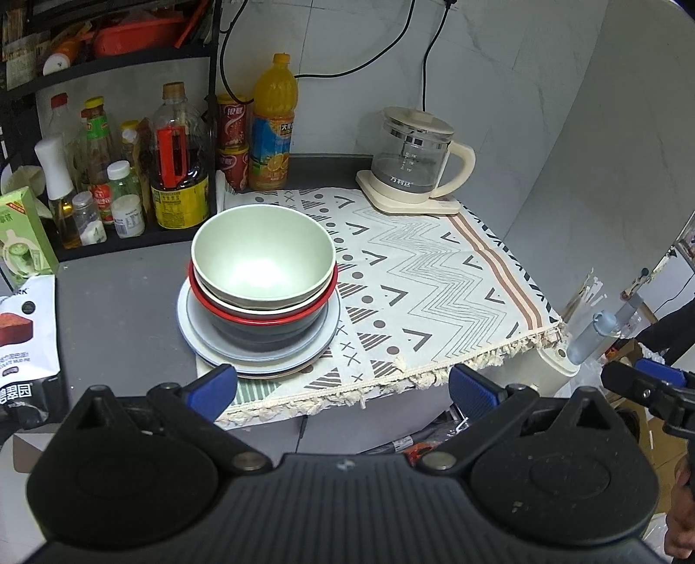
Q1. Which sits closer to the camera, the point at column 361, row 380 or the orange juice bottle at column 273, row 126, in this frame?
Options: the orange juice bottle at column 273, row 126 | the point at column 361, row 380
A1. the point at column 361, row 380

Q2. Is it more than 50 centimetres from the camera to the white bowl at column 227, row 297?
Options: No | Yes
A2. No

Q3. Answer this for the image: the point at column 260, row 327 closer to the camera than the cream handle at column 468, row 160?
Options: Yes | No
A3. Yes

